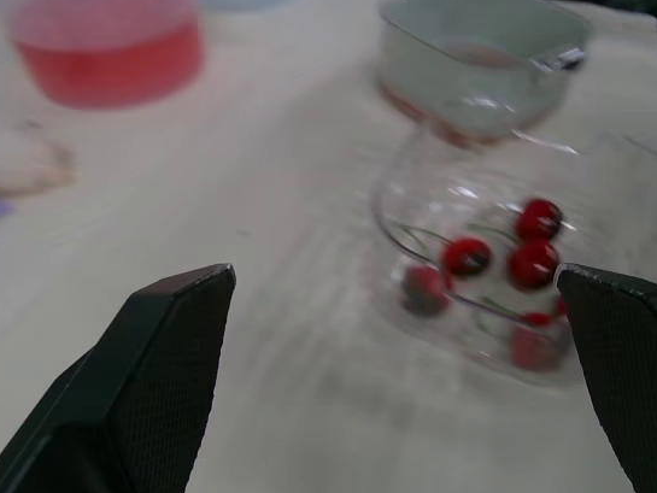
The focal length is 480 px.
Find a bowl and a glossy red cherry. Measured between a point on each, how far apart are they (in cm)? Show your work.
Bowl: pixel (465, 263), depth: about 29.4 cm
Glossy red cherry: pixel (540, 219), depth: about 31.1 cm
Gap in the image plane: about 6.0 cm
Depth gap = 31.1 - 29.4 = 1.7 cm
Distance = sqrt(gap in the image plane^2 + depth gap^2) = sqrt(6.0^2 + 1.7^2) = 6.2 cm
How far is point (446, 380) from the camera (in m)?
0.257
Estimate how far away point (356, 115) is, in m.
0.420
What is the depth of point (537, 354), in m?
0.254
